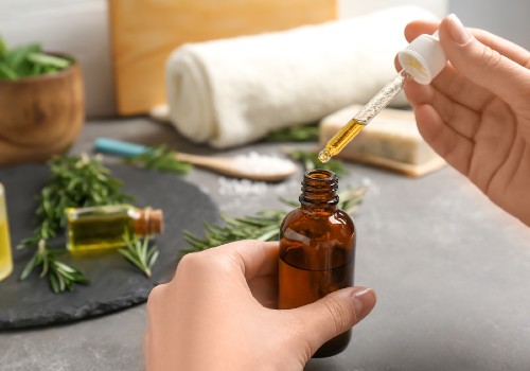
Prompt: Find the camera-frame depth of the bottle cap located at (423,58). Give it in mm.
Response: 513 millimeters.

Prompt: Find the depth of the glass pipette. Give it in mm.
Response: 524 millimeters.

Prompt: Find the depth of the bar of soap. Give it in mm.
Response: 738 millimeters.

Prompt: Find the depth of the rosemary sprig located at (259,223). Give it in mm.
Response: 615 millimeters.

